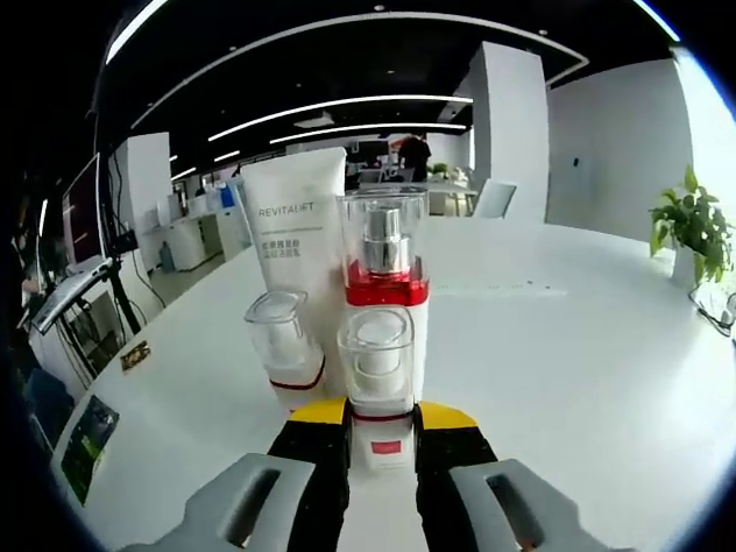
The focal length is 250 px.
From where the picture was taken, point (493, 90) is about 6 ft away.
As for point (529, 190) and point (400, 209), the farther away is point (529, 190).
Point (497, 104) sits 6 ft from the camera.
